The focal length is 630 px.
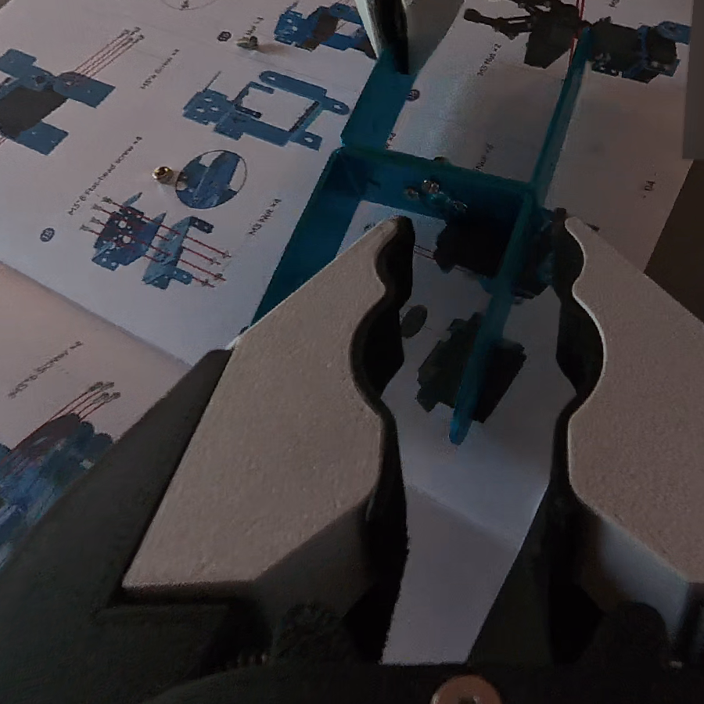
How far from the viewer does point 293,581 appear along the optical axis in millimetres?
72

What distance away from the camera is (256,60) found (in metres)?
0.235

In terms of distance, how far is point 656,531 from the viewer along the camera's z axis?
65 mm

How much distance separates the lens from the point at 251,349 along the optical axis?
0.100 metres

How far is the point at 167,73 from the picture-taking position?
24.6 cm

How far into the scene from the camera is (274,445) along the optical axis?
0.085 m

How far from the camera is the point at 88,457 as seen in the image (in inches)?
7.33

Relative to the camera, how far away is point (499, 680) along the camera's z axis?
0.178 ft

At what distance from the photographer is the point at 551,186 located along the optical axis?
0.583 ft
